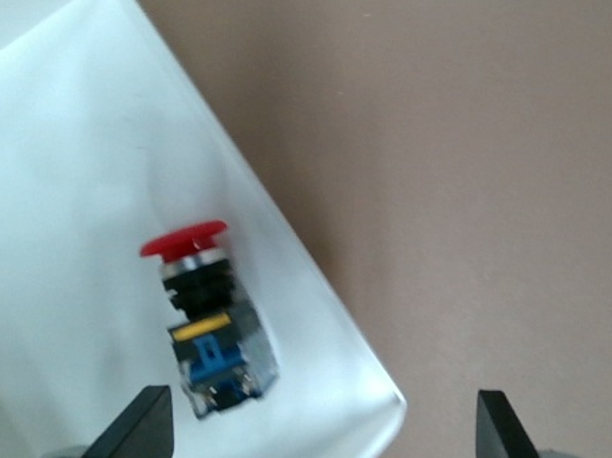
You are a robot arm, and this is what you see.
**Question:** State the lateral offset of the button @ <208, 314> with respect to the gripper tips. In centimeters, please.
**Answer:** 5.3 cm left

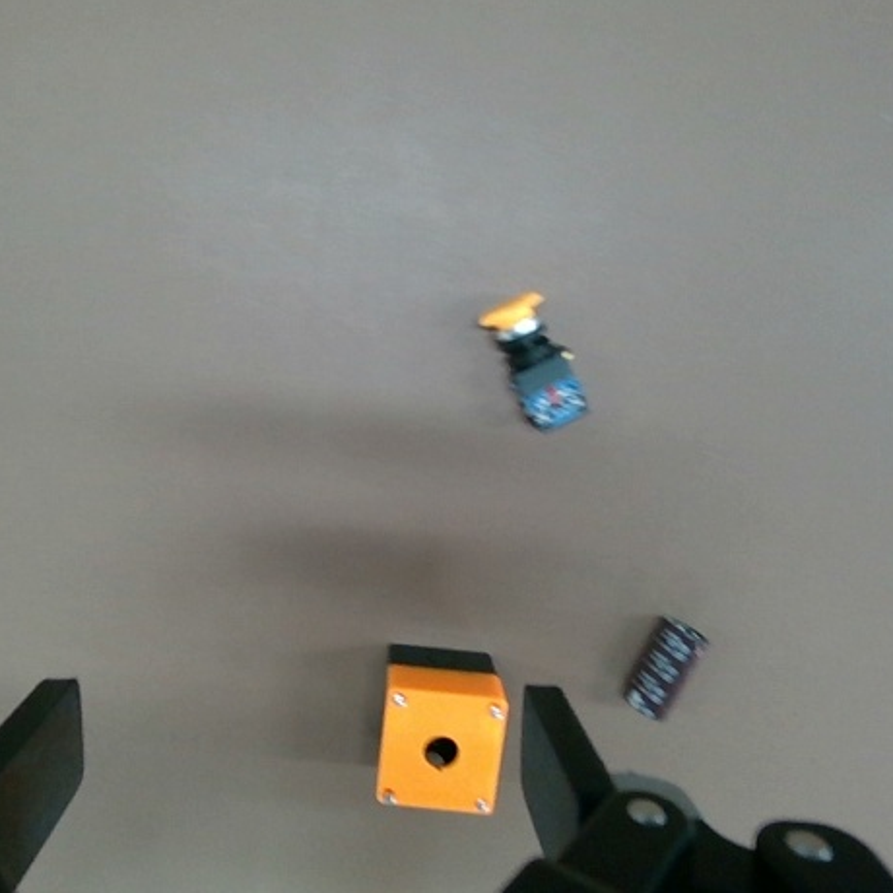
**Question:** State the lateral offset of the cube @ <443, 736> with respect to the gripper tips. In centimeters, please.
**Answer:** 6.6 cm right

